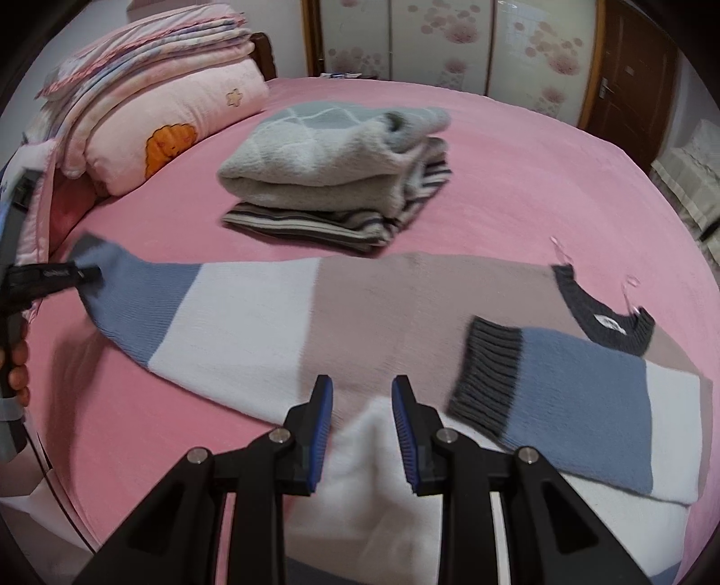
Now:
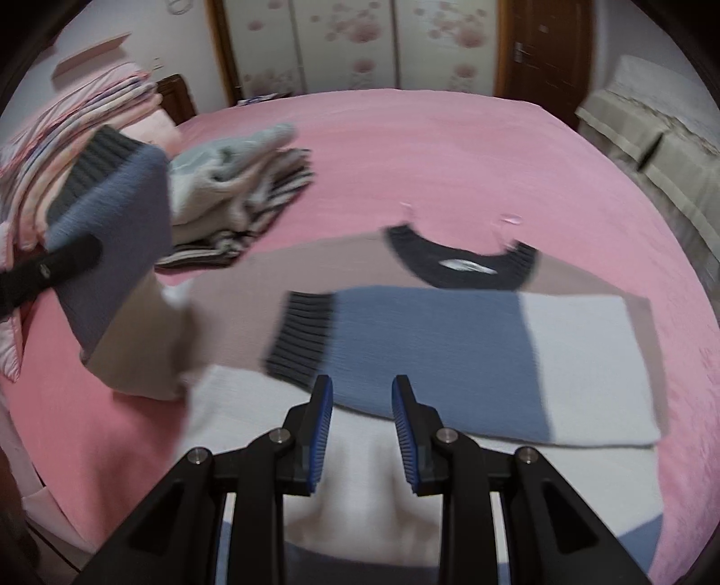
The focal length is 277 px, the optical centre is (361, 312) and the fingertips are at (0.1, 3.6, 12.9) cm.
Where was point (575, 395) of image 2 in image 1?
[666, 458]
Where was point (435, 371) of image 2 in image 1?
[593, 427]
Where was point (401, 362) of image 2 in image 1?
[572, 415]
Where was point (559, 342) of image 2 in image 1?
[663, 411]
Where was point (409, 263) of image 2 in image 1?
[574, 311]
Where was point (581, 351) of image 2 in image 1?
[673, 420]
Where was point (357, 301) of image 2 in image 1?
[539, 343]
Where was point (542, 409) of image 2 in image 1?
[650, 467]
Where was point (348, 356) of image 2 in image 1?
[532, 404]
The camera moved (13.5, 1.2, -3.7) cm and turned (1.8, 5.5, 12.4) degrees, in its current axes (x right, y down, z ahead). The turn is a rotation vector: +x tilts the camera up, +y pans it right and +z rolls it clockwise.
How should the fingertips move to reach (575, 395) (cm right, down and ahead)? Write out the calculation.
Same point in image 1: (666, 458)
Lens distortion: too large to triangulate
Depth: about 16.8 cm
Right of the camera: about 17.4 cm
Down from the camera: about 6.8 cm
Offset = (right, down, depth) - fingertips = (17.4, 6.8, 16.8) - (0.1, 3.6, 12.9) = (17.3, 3.2, 3.9) cm
If I closed now, would that point be between the fingertips? no
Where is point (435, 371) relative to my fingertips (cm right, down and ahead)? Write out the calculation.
Same point in image 1: (593, 427)
Lens distortion: too large to triangulate
Depth: about 18.9 cm
Right of the camera: about 5.2 cm
Down from the camera: about 4.2 cm
Offset = (right, down, depth) - fingertips = (5.2, 4.2, 18.9) - (0.1, 3.6, 12.9) = (5.1, 0.6, 6.0) cm
If I closed now, would that point be between the fingertips? no
